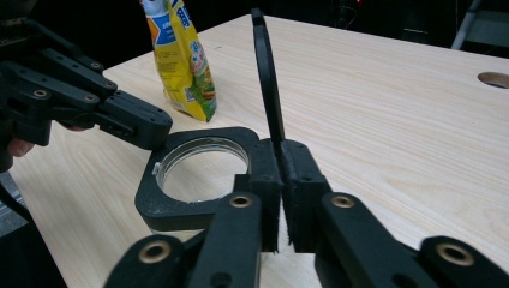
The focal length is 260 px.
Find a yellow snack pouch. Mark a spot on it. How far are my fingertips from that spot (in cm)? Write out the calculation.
Where the fingertips would meet: pixel (274, 159), depth: about 11.2 cm
Yellow snack pouch: pixel (183, 59), depth: about 28.3 cm
Forward = object depth - fingertip depth = 28.3 - 11.2 = 17.1 cm
Right of the fingertips: about -8.6 cm
Down from the fingertips: about -9.8 cm
Total distance = sqrt(forward^2 + right^2 + down^2) = sqrt(17.1^2 + (-8.6)^2 + (-9.8)^2) = 21.5 cm
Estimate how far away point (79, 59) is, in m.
0.169
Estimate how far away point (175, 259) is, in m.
0.054
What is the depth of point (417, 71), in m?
0.397
